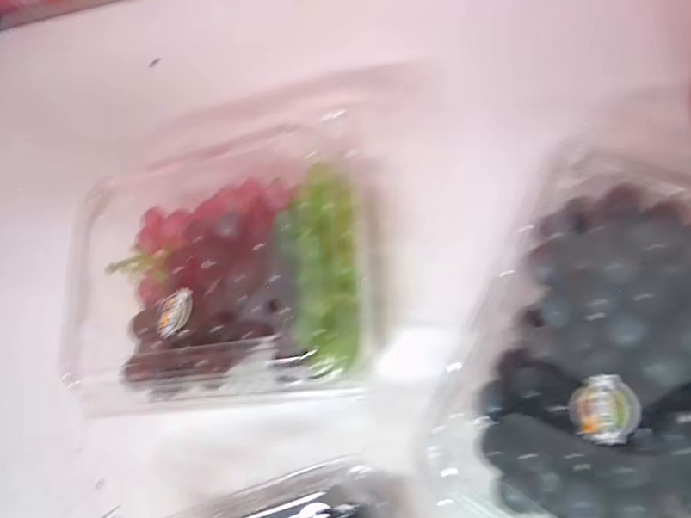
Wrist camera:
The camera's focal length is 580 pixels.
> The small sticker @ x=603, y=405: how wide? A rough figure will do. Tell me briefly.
In reality, the small sticker @ x=603, y=405 is 0.03 meters wide.
